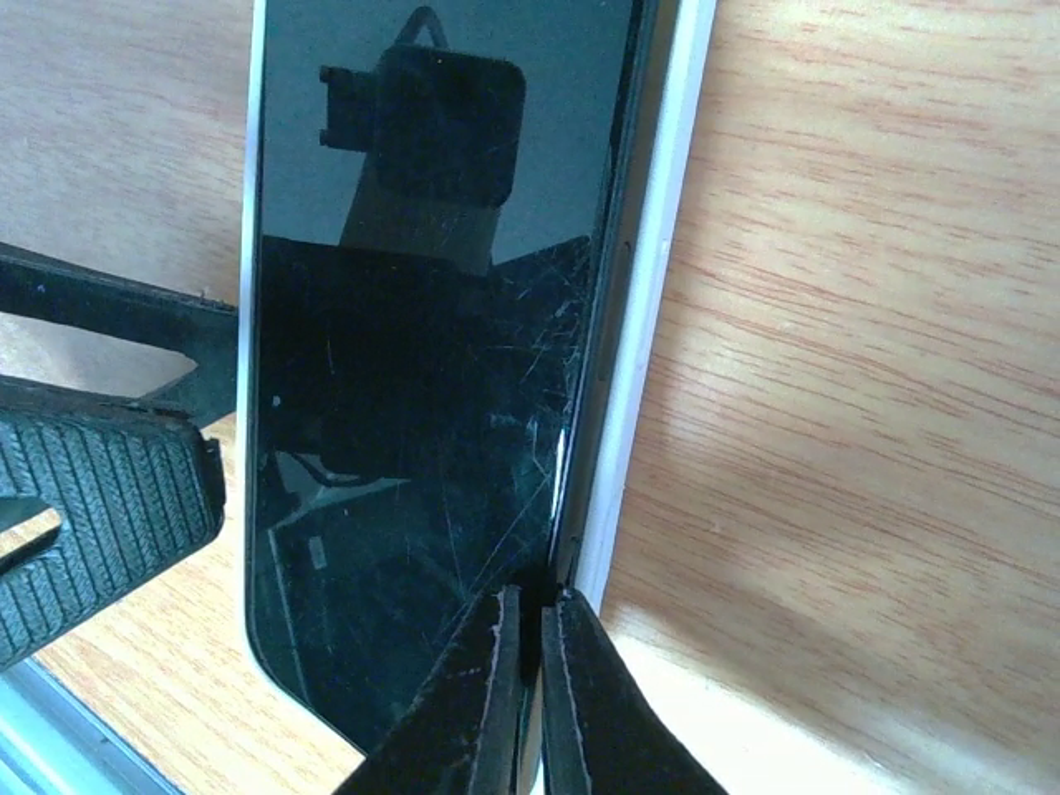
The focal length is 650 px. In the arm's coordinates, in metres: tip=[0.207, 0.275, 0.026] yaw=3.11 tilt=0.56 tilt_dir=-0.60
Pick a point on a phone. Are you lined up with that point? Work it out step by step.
Phone: pixel (451, 156)
Where the gripper would land: (529, 623)
Offset right in the picture ≈ -0.011 m
Offset up in the picture ≈ 0.067 m
Picture right, in the arm's axes = (cos(yaw), sin(yaw)) = (cos(3.11), sin(3.11)) = (-1.000, 0.032)
Picture up, in the arm's axes = (-sin(yaw), cos(yaw)) = (-0.032, -1.000)
Move = offset right × picture right + offset up × picture up = -0.011 × (-1.000, 0.032) + 0.067 × (-0.032, -1.000) = (0.009, -0.067) m
Goal = tip + move = (0.207, 0.275) + (0.009, -0.067) = (0.216, 0.208) m
Length of the move = √(0.009² + (-0.067)²) = 0.068 m
Lined up (within 0.02 m)? 0.068 ≥ 0.02, so no
